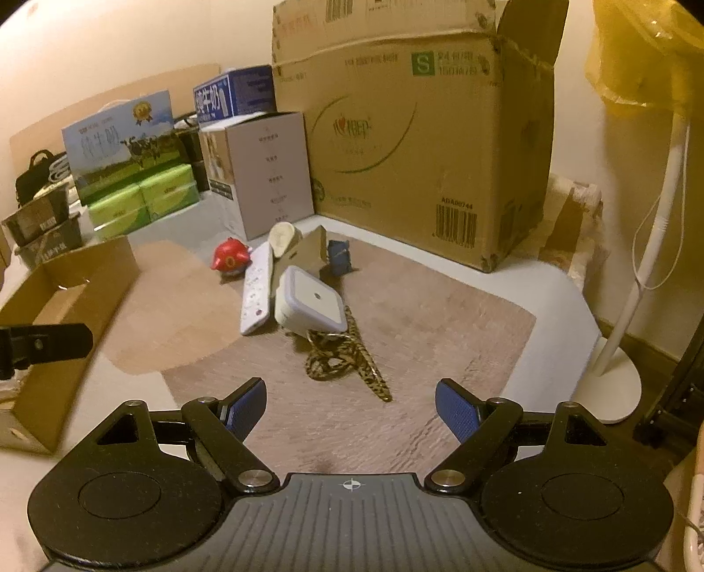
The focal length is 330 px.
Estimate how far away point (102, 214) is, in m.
0.531
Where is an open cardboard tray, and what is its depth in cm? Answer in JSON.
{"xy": [110, 273], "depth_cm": 35.9}
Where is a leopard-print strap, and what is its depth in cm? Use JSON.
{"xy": [347, 361], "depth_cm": 27.1}
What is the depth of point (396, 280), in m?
0.370
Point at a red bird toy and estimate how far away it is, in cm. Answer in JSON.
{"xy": [229, 260], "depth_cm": 38.2}
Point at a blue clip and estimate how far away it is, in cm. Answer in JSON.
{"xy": [339, 258], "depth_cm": 37.5}
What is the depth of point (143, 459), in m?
0.055
